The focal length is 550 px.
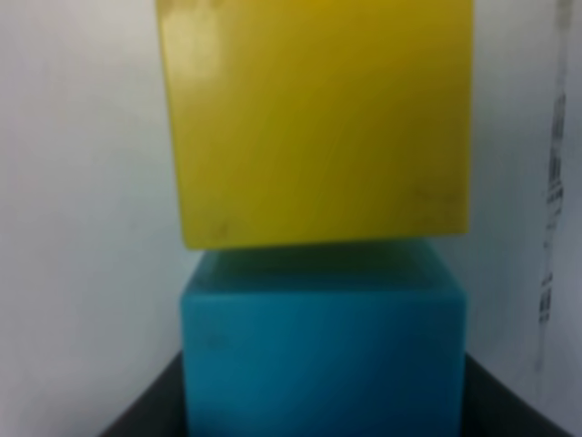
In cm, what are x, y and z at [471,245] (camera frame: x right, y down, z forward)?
(3.7, 0.5, 11.5)

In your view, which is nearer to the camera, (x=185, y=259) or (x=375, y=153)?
(x=375, y=153)

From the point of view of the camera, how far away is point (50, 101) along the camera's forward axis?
0.349ft

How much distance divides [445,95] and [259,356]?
0.046 metres

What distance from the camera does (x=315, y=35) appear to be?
7.1 cm

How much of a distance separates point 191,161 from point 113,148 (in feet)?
0.135

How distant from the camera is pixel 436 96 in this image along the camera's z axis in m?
0.072

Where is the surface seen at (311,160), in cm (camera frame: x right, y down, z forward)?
(0.2, -0.8, 7.3)

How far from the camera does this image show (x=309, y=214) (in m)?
0.075

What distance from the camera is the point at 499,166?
111 millimetres

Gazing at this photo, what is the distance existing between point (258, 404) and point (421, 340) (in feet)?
0.088

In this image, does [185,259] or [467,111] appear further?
[185,259]

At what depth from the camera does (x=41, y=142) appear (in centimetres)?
10.8

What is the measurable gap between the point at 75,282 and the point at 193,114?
0.191 ft

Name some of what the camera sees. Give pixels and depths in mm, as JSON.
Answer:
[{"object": "blue cube", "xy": [323, 356], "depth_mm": 84}, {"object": "yellow cube", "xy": [318, 119], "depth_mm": 73}]

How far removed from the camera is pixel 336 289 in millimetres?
83

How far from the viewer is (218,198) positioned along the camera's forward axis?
0.245 feet
